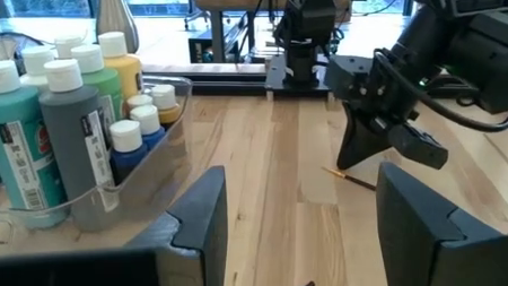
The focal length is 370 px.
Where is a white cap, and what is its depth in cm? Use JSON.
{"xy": [62, 69], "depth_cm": 30.6}
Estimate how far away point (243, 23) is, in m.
2.772
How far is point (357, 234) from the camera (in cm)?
34.9
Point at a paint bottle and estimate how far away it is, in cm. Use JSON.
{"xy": [7, 107], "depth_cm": 30.5}
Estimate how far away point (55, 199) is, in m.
0.357
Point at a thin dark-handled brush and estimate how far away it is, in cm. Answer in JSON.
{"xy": [339, 174], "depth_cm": 43.6}
